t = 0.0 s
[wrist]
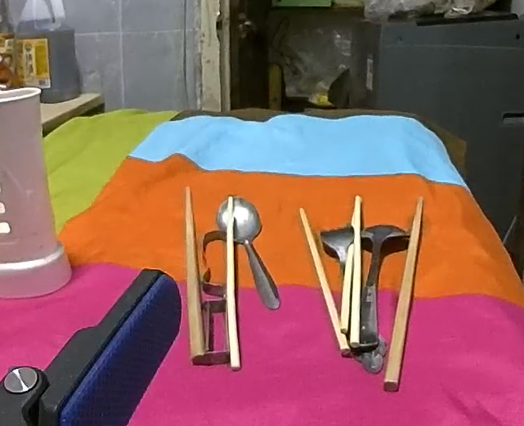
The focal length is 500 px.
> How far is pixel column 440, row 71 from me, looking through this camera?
approx. 1.21 m
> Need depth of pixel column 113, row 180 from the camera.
approx. 0.49 m
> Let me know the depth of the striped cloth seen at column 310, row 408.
approx. 0.22 m
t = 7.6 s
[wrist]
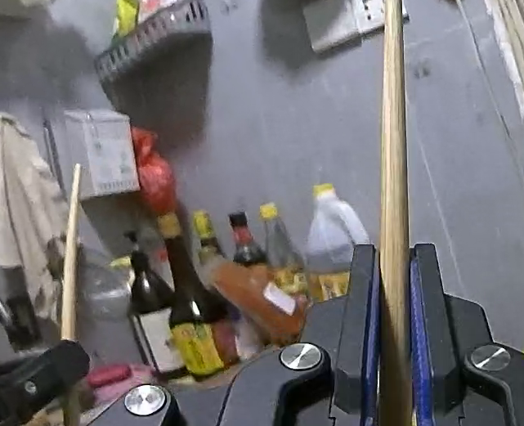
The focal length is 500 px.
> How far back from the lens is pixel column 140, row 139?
approx. 0.97 m
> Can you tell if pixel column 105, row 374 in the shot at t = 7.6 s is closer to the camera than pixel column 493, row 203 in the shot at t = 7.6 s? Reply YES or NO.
NO
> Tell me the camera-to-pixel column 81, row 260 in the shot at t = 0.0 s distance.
approx. 0.37 m
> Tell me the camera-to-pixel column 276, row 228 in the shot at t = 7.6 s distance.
approx. 0.89 m
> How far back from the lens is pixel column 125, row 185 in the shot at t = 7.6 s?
approx. 0.93 m
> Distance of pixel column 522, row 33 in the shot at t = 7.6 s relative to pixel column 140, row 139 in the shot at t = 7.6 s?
approx. 0.72 m
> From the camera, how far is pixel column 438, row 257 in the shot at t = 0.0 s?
approx. 0.34 m
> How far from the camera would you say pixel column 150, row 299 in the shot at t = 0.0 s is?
approx. 0.11 m
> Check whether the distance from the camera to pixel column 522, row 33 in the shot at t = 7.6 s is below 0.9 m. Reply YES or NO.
YES
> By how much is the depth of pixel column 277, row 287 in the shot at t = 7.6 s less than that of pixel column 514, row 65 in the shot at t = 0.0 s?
0.41 m
